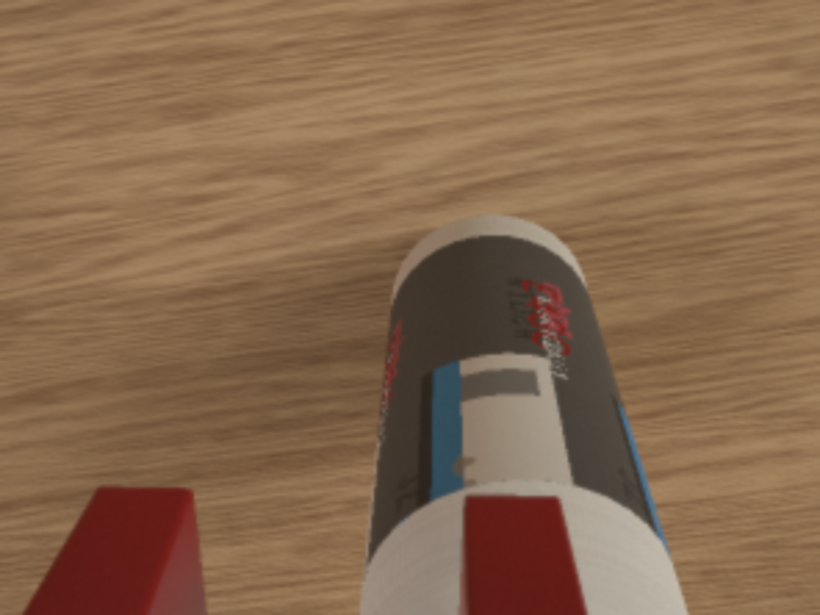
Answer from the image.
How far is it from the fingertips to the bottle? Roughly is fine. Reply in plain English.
Distance from the claw tips to the bottle is estimated at 10 centimetres.
